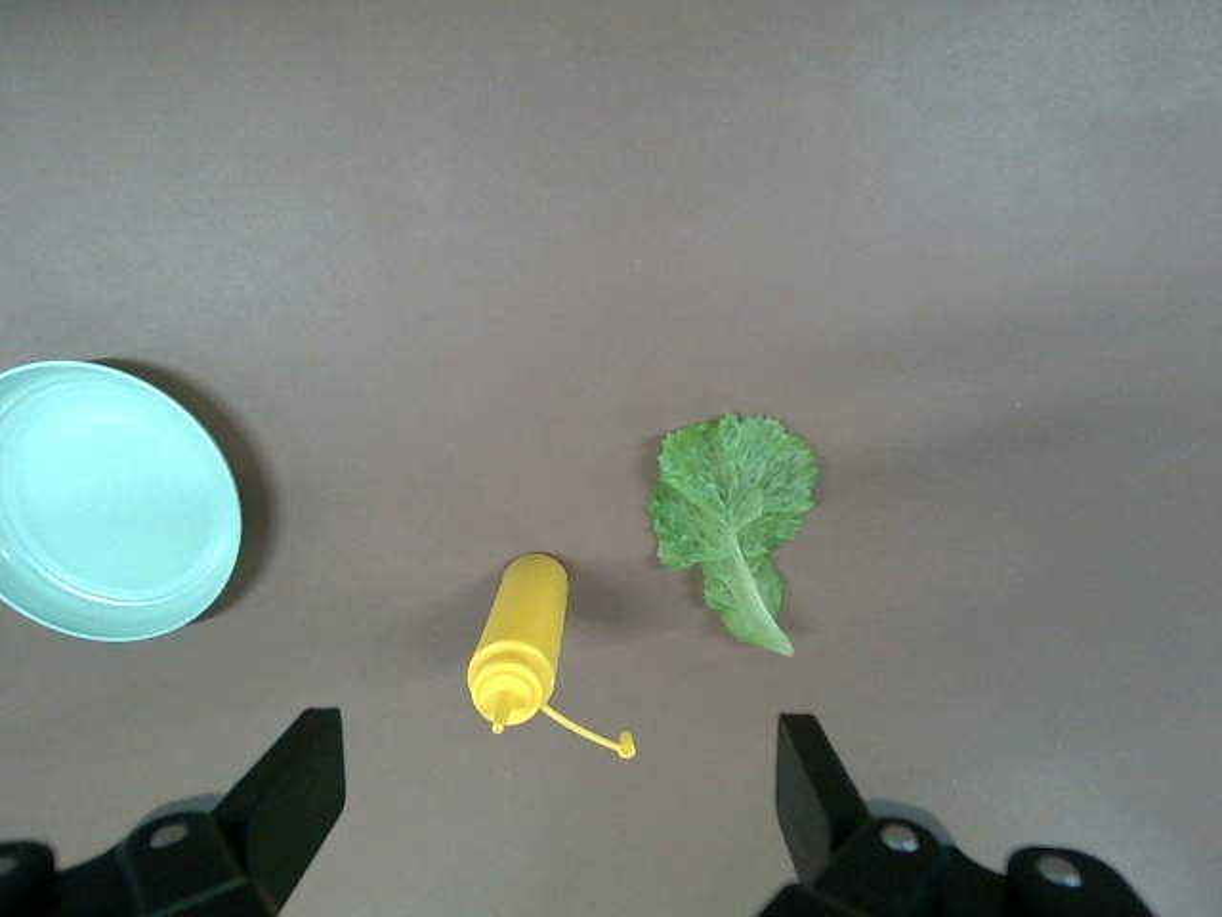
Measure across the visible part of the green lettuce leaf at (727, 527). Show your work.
Actual size ≈ 13.6 cm
Edges: (716, 609), (744, 416)
Size in pixels = √((744 − 716)² + (609 − 416)²) = 195 px
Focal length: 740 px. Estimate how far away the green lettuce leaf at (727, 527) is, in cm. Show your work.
Depth = focal length × actual size / size in pixels = 740 × 13.6 / 195 = 51.6 cm
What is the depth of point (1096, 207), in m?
0.468
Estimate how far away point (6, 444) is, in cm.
49.8
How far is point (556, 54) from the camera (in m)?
0.444
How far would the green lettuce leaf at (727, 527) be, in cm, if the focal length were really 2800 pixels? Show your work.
Depth = focal length × actual size / size in pixels = 2800 × 13.6 / 195 = 195.3 cm
